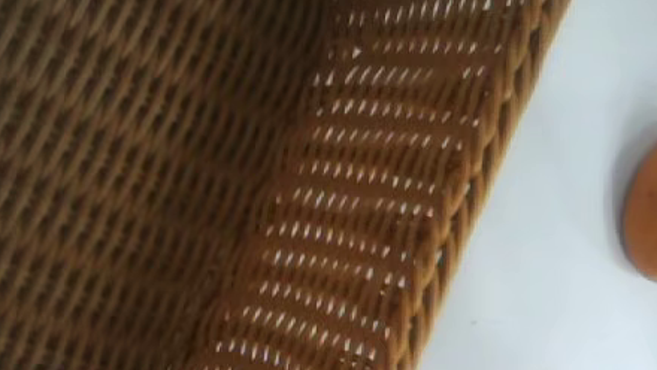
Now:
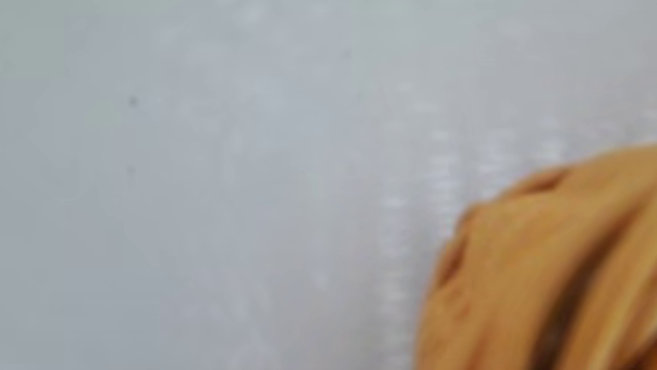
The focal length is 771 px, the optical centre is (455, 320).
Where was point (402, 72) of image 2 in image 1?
out of view
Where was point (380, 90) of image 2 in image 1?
out of view
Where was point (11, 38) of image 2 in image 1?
out of view
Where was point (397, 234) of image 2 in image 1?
out of view
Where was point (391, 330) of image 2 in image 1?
out of view
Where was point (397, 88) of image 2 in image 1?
out of view
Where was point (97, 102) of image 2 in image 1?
out of view
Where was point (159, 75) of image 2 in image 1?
out of view
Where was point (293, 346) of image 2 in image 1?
out of view
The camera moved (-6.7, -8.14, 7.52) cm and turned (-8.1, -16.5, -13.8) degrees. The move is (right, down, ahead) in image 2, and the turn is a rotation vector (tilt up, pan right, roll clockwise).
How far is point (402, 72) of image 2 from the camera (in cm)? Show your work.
Match in image 1: out of view, so can't triangulate
Estimated depth ≈ 15.6 cm
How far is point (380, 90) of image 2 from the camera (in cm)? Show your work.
Match in image 1: out of view, so can't triangulate
Estimated depth ≈ 15.6 cm
